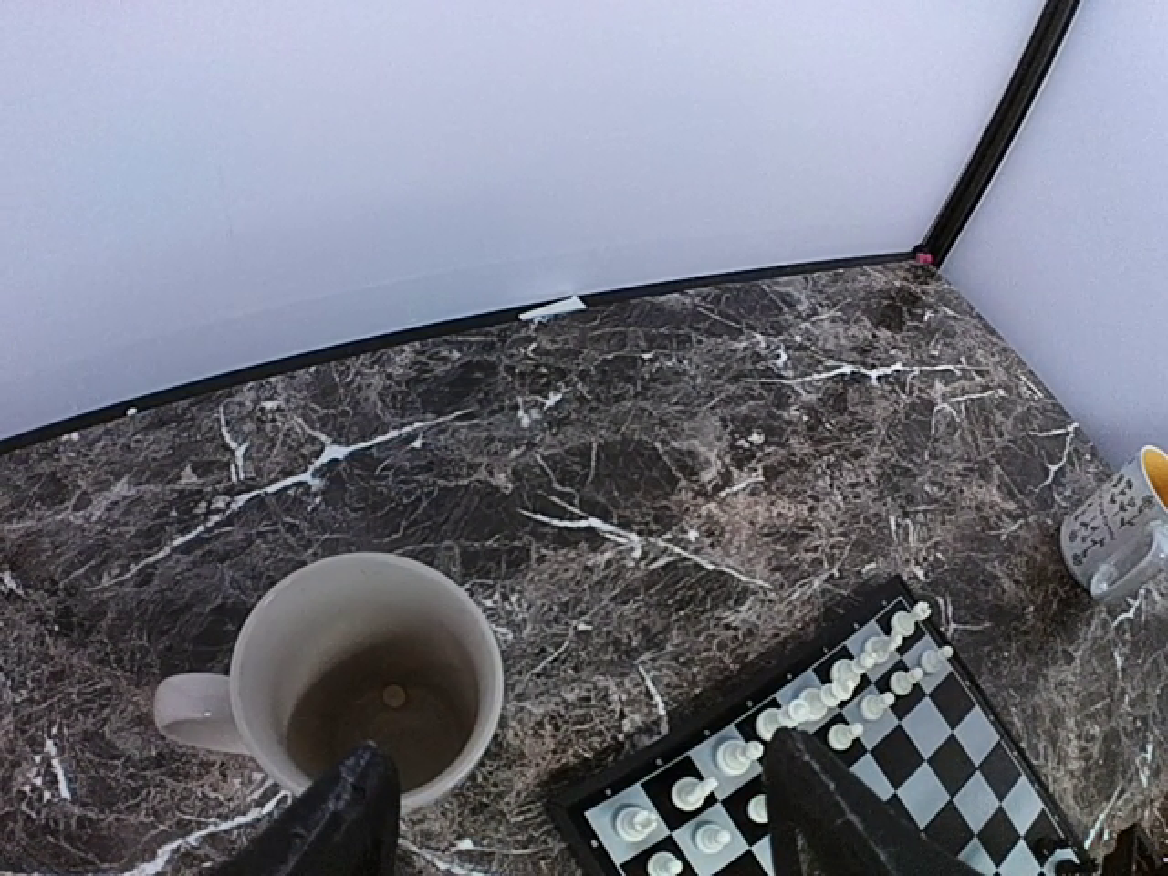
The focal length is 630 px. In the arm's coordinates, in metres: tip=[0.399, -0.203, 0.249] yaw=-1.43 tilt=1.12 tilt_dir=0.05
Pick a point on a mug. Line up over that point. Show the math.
Mug: pixel (367, 646)
Where the gripper would land: (501, 844)
Gap right in the picture ≈ -0.068 m
Gap up in the picture ≈ 0.079 m
Picture right, in the arm's axes = (cos(yaw), sin(yaw)) = (cos(-1.43), sin(-1.43)) = (0.140, -0.990)
Picture up, in the arm's axes = (-sin(yaw), cos(yaw)) = (0.990, 0.140)
Move = gap right · picture right + gap up · picture up = -0.068 · (0.140, -0.990) + 0.079 · (0.990, 0.140) = (0.069, 0.078) m
Target = tip + move = (0.399, -0.203) + (0.069, 0.078) = (0.468, -0.125) m
Length of the move = √(0.069² + 0.078²) = 0.104 m
Lined up already (within 0.02 m)? 0.104 ≥ 0.02, so no
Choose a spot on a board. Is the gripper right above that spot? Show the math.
Board: pixel (938, 758)
Where the gripper would land: (501, 844)
Gap right in the picture ≈ 0.264 m
Gap up in the picture ≈ 0.026 m
Picture right, in the arm's axes = (cos(yaw), sin(yaw)) = (cos(-1.43), sin(-1.43)) = (0.140, -0.990)
Picture up, in the arm's axes = (-sin(yaw), cos(yaw)) = (0.990, 0.140)
Move = gap right · picture right + gap up · picture up = 0.264 · (0.140, -0.990) + 0.026 · (0.990, 0.140) = (0.063, -0.258) m
Target = tip + move = (0.399, -0.203) + (0.063, -0.258) = (0.462, -0.461) m
Length of the move = √(0.063² + (-0.258)²) = 0.266 m
Lined up (within 0.02 m)? 0.266 ≥ 0.02, so no
